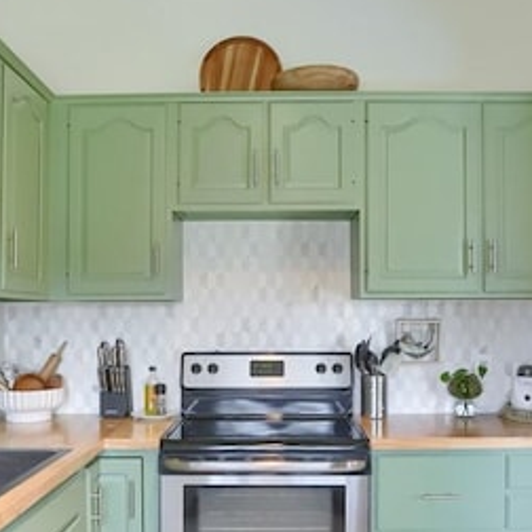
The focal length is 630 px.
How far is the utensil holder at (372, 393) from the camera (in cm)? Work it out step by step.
Opposite edges: (374, 373), (374, 420)
True span ≈ 20.9 cm
Span in the image = 420 − 373 = 47 px
Distance = focal length × true span / span in the image = 630 × 20.9 / 47 = 280.1 cm
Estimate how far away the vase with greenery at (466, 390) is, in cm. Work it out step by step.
Opposite edges: (463, 367), (463, 417)
True span ≈ 22.2 cm
Span in the image = 417 − 367 = 50 px
Distance = focal length × true span / span in the image = 630 × 22.2 / 50 = 279.7 cm
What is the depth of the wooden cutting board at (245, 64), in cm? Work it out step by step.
Opposite edges: (199, 68), (282, 68)
True span ≈ 36.5 cm
Span in the image = 282 − 199 = 83 px
Distance = focal length × true span / span in the image = 630 × 36.5 / 83 = 277.0 cm
